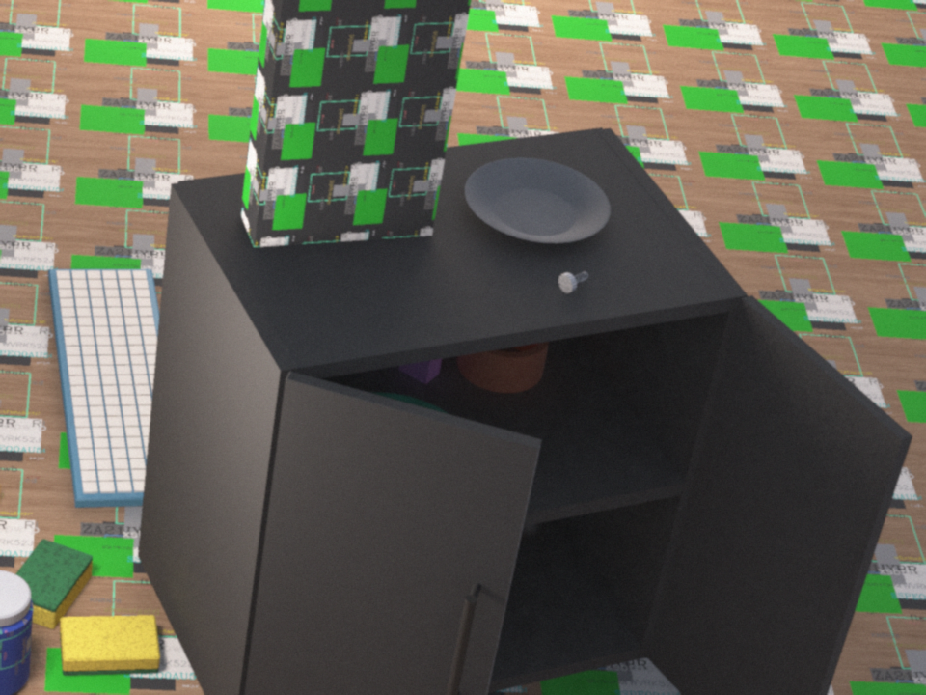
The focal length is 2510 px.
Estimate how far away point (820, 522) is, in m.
2.448
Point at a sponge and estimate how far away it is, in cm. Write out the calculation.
Pixel: (54, 579)
Endpoints: (24, 561), (75, 598)
Apparent size = sqrt((75 - 24)^2 + (598 - 561)^2) = 63 px
True size: about 6.9 cm
Distance from the camera = focal length * true size / apparent size = 2510 * 6.9 / 63 = 274.9 cm
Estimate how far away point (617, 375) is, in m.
2.704
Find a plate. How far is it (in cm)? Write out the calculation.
Pixel: (537, 200)
Endpoints: (466, 184), (608, 216)
Apparent size = sqrt((608 - 466)^2 + (216 - 184)^2) = 146 px
True size: about 14.6 cm
Distance from the camera = focal length * true size / apparent size = 2510 * 14.6 / 146 = 251.0 cm
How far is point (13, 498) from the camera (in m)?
2.818
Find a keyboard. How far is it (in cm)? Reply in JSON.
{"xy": [106, 378], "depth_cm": 298.1}
